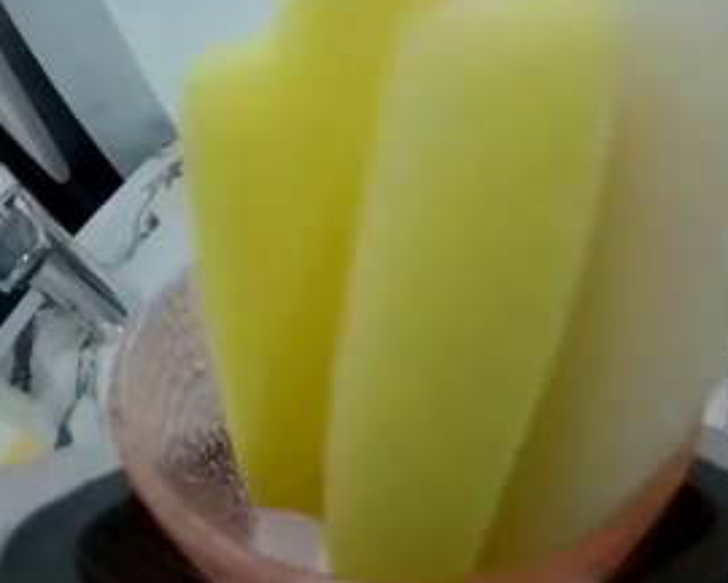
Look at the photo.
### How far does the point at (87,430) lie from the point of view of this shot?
263 millimeters

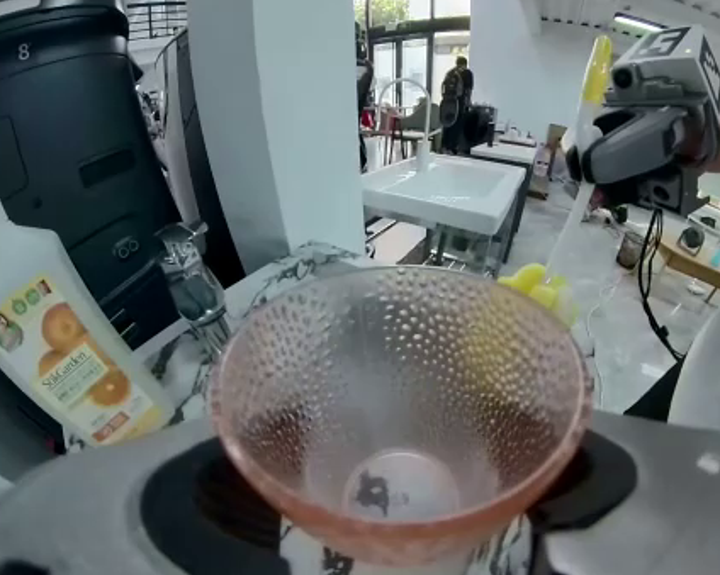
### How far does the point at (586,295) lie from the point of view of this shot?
1371 millimeters

